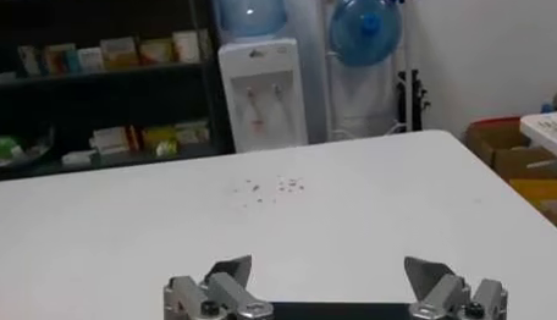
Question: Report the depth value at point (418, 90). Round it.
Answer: About 1.8 m from the camera.

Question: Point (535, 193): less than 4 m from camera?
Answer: Yes.

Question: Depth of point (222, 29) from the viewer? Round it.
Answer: 1.6 m from the camera.

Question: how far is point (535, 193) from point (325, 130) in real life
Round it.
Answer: I get 1.0 m.

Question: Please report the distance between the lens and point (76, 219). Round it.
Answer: It's 0.6 m away.

